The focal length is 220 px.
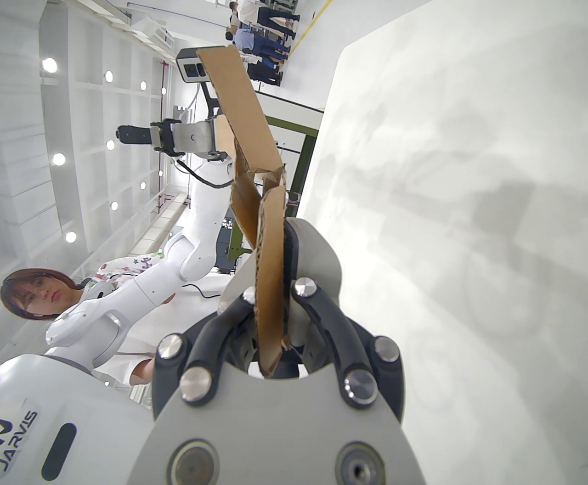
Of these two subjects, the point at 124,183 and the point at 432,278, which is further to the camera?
the point at 124,183

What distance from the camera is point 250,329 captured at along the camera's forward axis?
0.082 metres

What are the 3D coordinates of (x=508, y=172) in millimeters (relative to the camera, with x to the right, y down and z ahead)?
(172, -46, 157)

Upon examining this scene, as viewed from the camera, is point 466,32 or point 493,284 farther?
point 466,32

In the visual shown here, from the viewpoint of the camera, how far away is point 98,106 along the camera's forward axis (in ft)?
14.221

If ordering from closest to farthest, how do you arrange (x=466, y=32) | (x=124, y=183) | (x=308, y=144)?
(x=466, y=32), (x=308, y=144), (x=124, y=183)

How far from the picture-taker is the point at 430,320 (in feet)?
0.693

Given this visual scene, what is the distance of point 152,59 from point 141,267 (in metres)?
7.382

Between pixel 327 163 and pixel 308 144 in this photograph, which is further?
pixel 308 144

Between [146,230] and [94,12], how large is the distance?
16.433ft

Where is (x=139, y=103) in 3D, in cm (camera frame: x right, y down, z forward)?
(-399.9, -341.4, 556.1)

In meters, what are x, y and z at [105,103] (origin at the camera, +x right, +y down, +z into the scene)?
(-4.033, -2.804, 4.475)

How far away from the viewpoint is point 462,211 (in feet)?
0.631

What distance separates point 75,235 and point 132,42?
14.825 ft

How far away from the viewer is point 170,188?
679.8cm

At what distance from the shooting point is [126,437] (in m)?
0.300

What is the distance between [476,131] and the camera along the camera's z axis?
185 mm

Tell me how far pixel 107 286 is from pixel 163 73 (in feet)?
25.789

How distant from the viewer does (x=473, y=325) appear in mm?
170

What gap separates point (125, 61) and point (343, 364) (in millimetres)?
7095

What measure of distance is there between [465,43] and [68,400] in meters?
0.680

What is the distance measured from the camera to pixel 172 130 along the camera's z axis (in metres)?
0.288

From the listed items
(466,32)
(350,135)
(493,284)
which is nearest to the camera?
(493,284)
